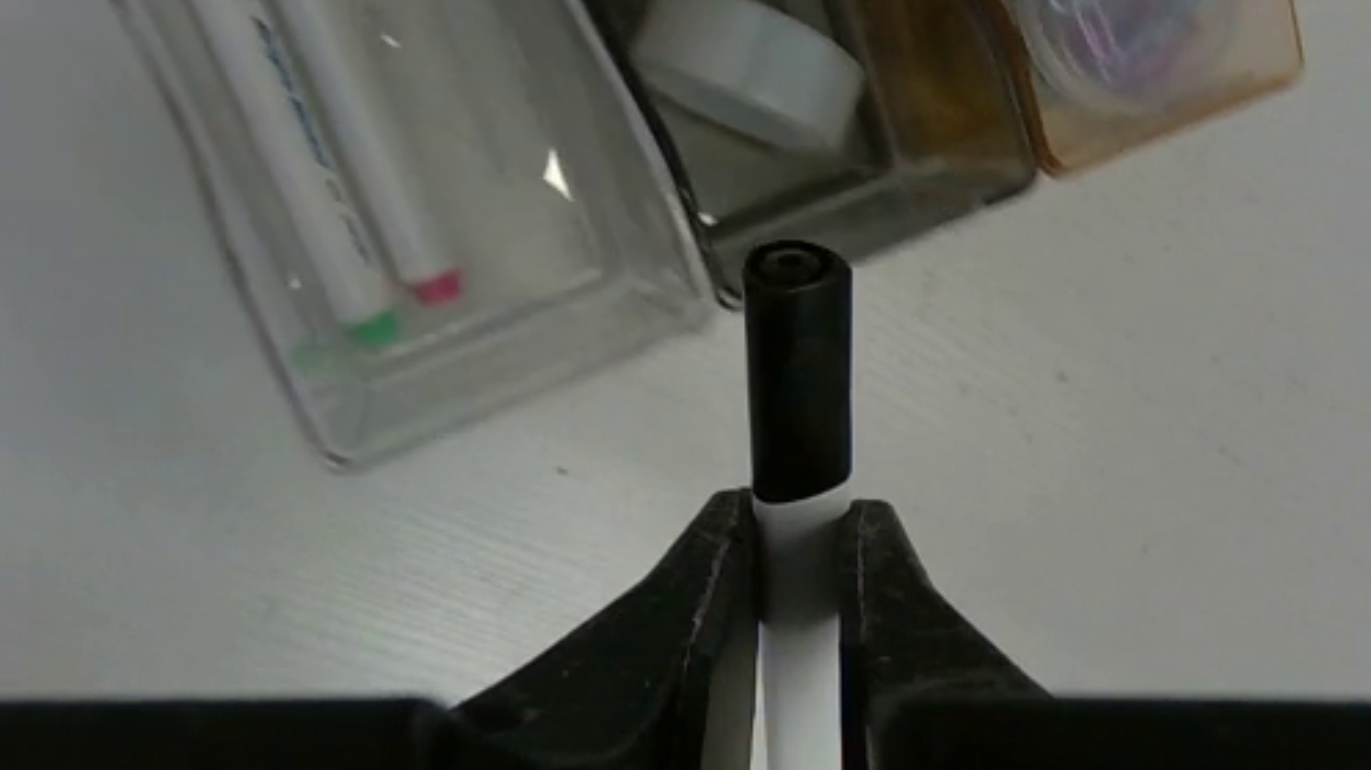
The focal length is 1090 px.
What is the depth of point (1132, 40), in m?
0.256
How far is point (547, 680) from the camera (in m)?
0.084
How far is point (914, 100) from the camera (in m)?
0.288
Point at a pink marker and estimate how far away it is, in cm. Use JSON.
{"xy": [318, 15], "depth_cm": 23.6}
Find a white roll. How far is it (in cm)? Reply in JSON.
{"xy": [721, 56], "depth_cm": 22.9}
